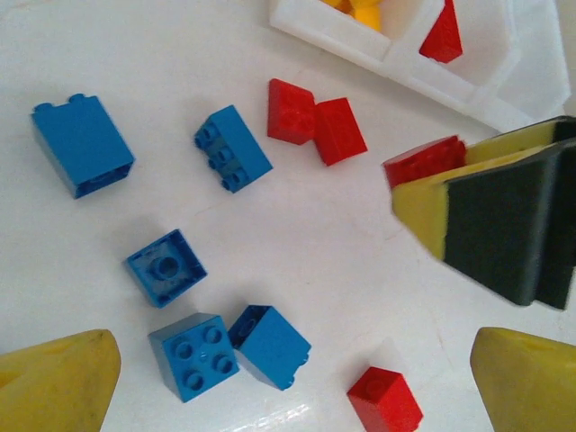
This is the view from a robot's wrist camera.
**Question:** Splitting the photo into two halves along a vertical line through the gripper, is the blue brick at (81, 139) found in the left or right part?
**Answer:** left

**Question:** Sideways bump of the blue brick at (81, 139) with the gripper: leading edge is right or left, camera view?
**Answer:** left

